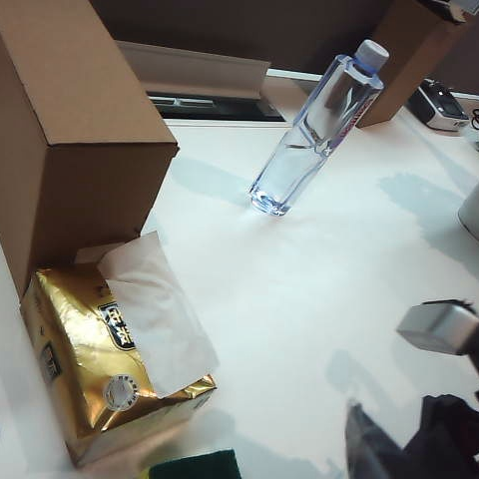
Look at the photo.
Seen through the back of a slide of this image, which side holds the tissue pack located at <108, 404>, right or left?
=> right
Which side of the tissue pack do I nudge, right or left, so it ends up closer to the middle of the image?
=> left
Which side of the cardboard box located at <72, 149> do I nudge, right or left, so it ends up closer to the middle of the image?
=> left
